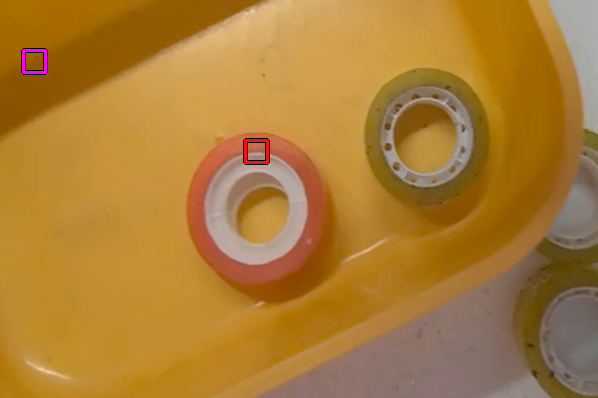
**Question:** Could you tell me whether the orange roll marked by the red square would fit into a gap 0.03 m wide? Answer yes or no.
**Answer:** no

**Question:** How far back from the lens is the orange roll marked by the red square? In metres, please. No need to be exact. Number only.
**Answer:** 0.22

